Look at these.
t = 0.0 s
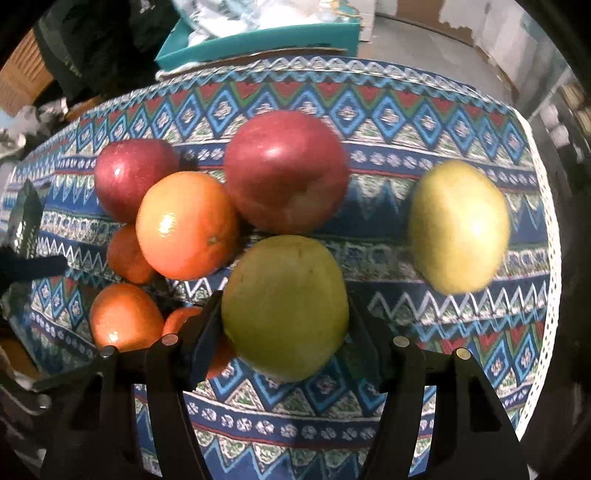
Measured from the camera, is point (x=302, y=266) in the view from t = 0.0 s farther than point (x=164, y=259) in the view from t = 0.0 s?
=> nope
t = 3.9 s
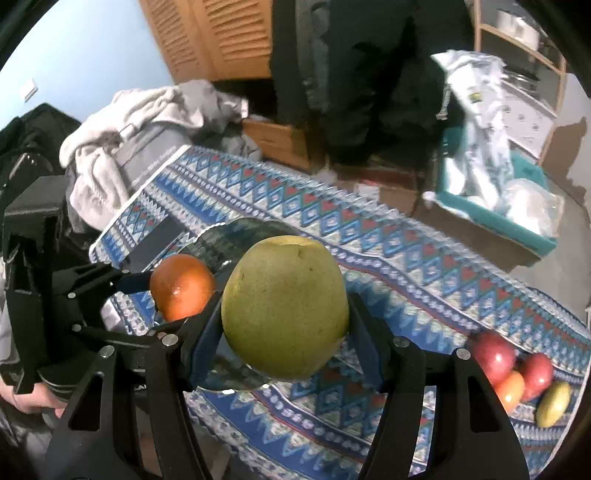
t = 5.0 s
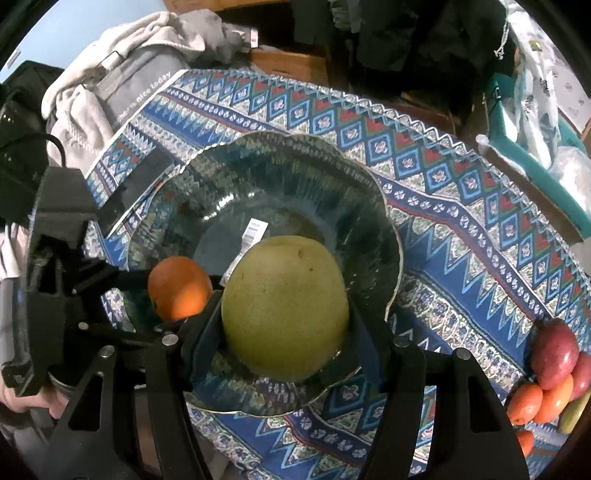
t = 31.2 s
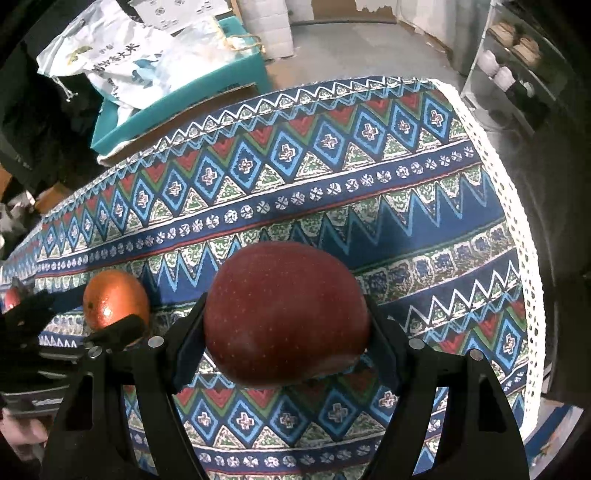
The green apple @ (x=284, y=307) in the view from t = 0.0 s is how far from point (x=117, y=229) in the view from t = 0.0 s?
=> About 187mm apart.
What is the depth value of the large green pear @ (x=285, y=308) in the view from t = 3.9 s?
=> It's 82mm away.
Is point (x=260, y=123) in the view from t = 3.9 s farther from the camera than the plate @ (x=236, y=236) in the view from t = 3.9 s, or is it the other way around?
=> The farther one is point (x=260, y=123) in the view from t = 3.9 s.
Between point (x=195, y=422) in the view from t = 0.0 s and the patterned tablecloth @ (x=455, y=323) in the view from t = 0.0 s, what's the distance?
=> 203mm
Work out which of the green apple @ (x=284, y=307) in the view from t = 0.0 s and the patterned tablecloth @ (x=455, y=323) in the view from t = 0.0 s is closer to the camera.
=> The green apple is in front.
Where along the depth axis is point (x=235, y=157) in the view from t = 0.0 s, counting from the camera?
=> Estimated at 106mm.
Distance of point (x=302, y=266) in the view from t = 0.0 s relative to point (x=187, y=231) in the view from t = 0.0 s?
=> They're about 60mm apart.
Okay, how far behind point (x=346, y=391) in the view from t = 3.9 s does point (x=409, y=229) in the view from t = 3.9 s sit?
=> Point (x=409, y=229) in the view from t = 3.9 s is farther by 77mm.
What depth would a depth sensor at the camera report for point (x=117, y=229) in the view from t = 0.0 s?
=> Approximately 173mm.
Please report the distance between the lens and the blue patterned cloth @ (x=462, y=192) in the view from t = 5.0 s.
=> That's 154mm.
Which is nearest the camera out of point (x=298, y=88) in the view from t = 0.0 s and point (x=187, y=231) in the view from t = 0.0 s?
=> Point (x=187, y=231) in the view from t = 0.0 s.
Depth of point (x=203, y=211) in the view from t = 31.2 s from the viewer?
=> About 184mm from the camera.
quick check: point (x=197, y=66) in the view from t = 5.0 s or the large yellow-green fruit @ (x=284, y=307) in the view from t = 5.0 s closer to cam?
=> It looks like the large yellow-green fruit @ (x=284, y=307) in the view from t = 5.0 s is nearer.
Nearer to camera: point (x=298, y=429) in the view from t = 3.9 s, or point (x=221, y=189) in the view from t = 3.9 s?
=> The closer one is point (x=298, y=429) in the view from t = 3.9 s.
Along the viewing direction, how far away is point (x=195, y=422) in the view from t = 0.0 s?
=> Depth: 118mm.
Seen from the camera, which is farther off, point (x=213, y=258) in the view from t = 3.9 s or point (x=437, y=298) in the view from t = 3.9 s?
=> I'd go with point (x=213, y=258) in the view from t = 3.9 s.
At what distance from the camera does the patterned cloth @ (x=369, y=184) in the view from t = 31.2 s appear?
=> About 164mm from the camera.
